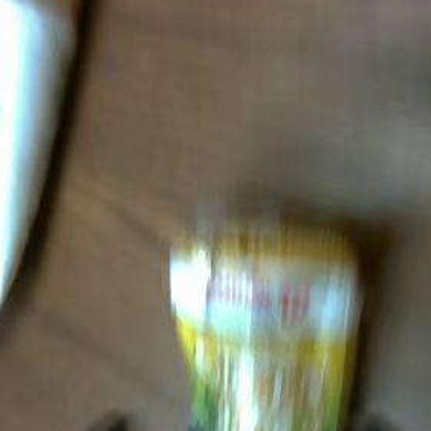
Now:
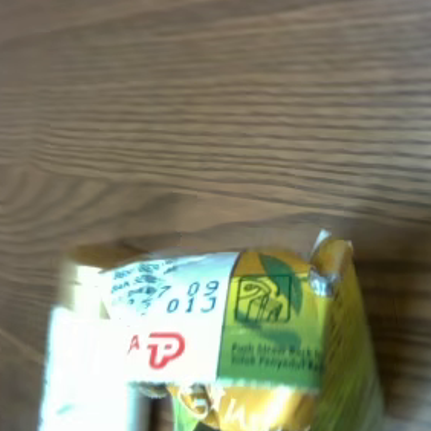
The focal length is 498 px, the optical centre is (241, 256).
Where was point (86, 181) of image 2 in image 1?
out of view
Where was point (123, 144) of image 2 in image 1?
out of view
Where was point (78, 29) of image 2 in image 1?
out of view
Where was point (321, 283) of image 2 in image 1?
moved
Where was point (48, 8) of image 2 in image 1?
out of view
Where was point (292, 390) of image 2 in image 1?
moved
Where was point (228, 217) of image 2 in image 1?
out of view
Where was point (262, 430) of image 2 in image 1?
moved
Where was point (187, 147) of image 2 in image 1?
out of view
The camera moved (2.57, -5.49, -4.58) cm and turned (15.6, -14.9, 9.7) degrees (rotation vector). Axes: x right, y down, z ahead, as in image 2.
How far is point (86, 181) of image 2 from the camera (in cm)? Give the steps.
In image 1: out of view, so can't triangulate
Depth by eye ~ 29.8 cm
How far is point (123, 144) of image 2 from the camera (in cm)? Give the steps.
In image 1: out of view, so can't triangulate
Depth by eye ~ 27.5 cm
